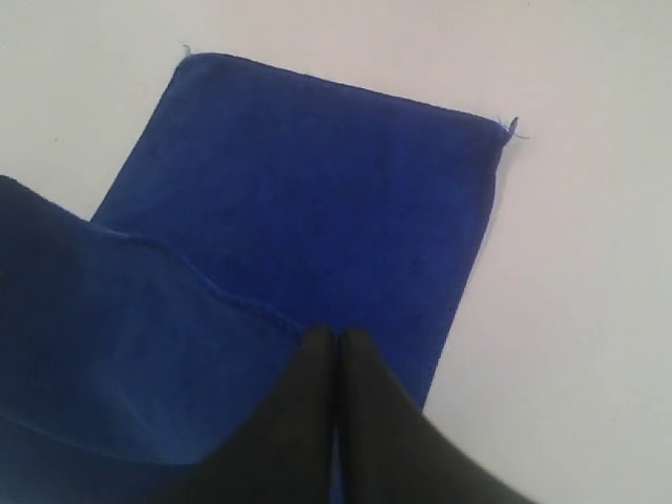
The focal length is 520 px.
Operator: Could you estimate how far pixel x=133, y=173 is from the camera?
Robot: That's 41.8 cm.
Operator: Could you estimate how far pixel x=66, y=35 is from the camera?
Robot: That's 49.9 cm.
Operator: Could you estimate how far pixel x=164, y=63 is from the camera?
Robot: That's 45.8 cm.
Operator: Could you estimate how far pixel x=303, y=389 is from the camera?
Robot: That's 8.8 cm.
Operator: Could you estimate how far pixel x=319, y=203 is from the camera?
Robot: That's 36.7 cm.
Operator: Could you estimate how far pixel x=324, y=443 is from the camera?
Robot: That's 7.7 cm.
